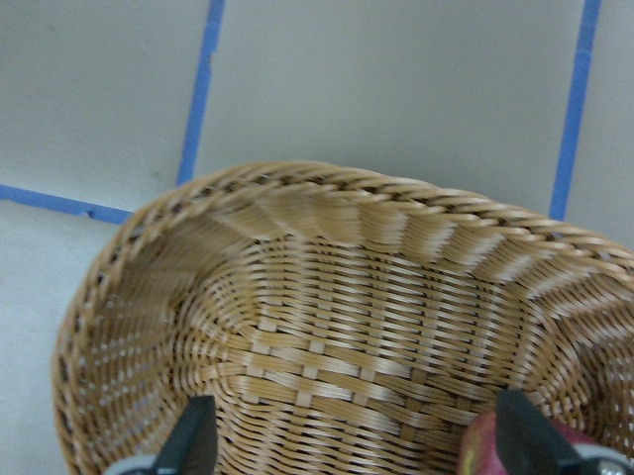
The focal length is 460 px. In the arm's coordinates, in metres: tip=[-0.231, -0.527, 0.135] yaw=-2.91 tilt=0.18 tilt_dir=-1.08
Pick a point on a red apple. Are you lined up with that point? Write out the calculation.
Red apple: at (478, 459)
Going straight down, the gripper lands at: (349, 345)
Gap right in the picture ≈ 0.062 m
Gap up in the picture ≈ -0.051 m
Picture right, in the arm's axes = (cos(yaw), sin(yaw)) = (cos(-2.91), sin(-2.91)) = (-0.973, -0.230)
Picture up, in the arm's axes = (-sin(yaw), cos(yaw)) = (0.230, -0.973)
Move = gap right * picture right + gap up * picture up = 0.062 * (-0.973, -0.230) + (-0.051) * (0.230, -0.973) = (-0.072, 0.035) m
New position = tip + move = (-0.231, -0.527) + (-0.072, 0.035) = (-0.303, -0.492) m
Distance to move = sqrt((-0.072)^2 + 0.035^2) = 0.080 m
Lined up (within 0.02 m)? 0.080 >= 0.02, so no
